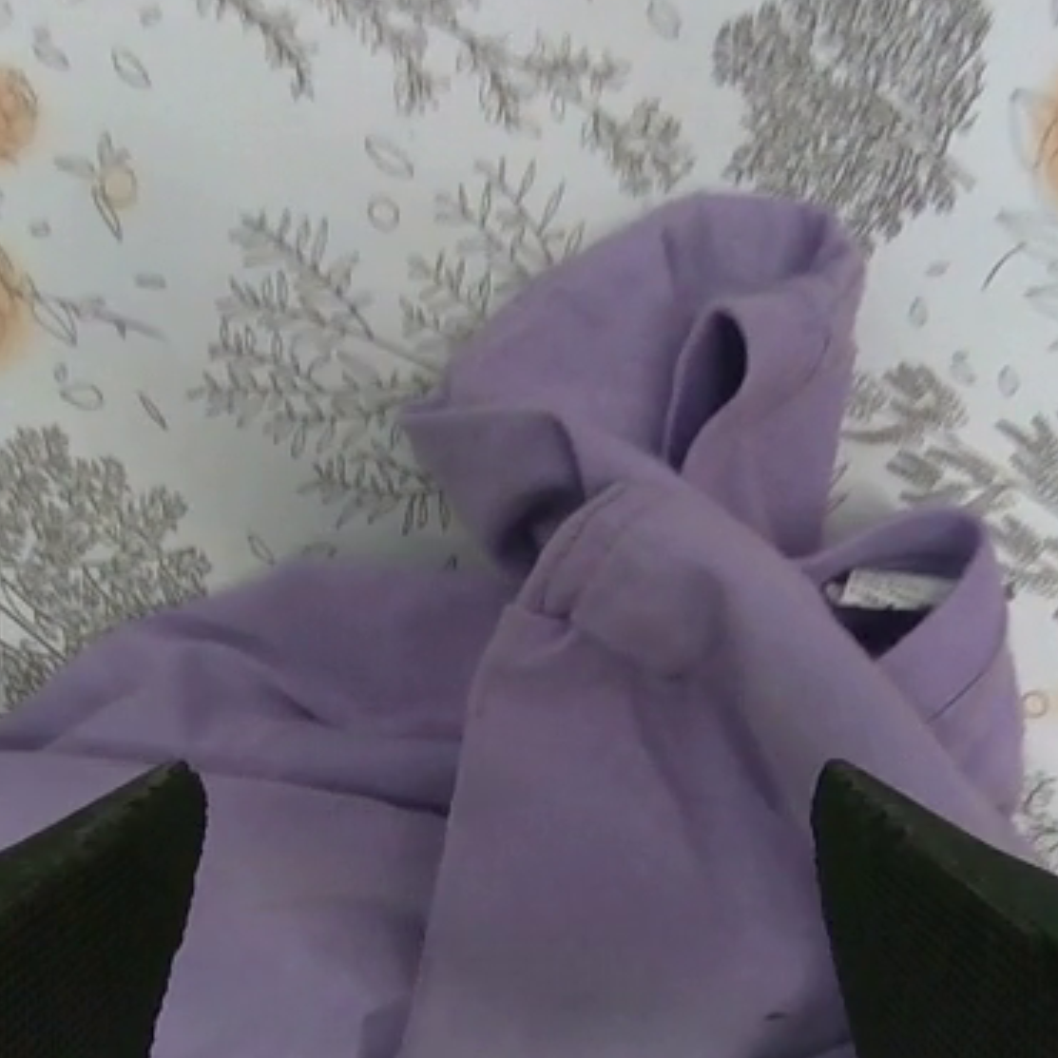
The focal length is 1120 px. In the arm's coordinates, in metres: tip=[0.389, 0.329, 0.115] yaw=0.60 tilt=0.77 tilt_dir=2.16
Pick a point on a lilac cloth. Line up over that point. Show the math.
Lilac cloth: pixel (503, 999)
Spot straight below the gripper: (503, 739)
Gap right in the picture ≈ 0.001 m
Gap up in the picture ≈ -0.045 m
Picture right, in the arm's axes = (cos(yaw), sin(yaw)) = (cos(0.60), sin(0.60)) = (0.825, 0.565)
Picture up, in the arm's axes = (-sin(yaw), cos(yaw)) = (-0.565, 0.825)
Move = gap right × picture right + gap up × picture up = 0.001 × (0.825, 0.565) + (-0.045) × (-0.565, 0.825) = (0.026, -0.037) m
Goal = tip + move = (0.389, 0.329) + (0.026, -0.037) = (0.415, 0.292) m
Distance to move = √(0.026² + (-0.037)²) = 0.045 m
Already lined up (within 0.02 m)? 0.045 ≥ 0.02, so no
